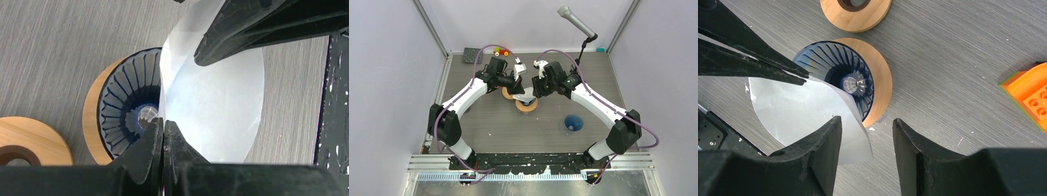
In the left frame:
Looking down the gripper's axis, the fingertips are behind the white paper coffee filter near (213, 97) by 2.6 cm.
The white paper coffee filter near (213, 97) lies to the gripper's right.
